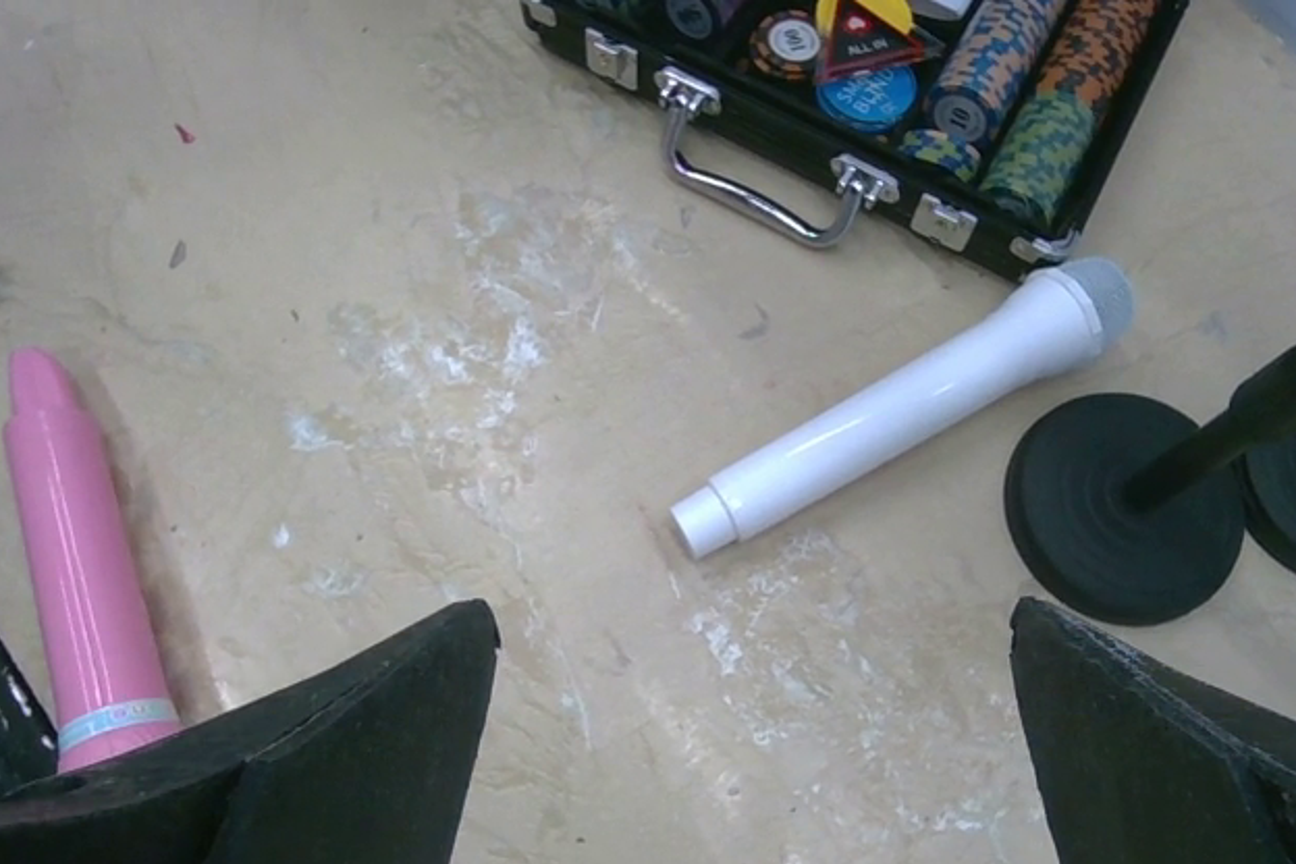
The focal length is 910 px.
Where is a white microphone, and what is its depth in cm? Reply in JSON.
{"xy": [1062, 316], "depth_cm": 39.6}
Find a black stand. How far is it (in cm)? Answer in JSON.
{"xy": [1124, 518], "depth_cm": 39.8}
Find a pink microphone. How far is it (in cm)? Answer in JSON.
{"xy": [109, 684], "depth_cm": 32.2}
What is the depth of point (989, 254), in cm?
43.3
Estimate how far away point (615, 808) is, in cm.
35.9
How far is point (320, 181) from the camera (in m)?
0.433
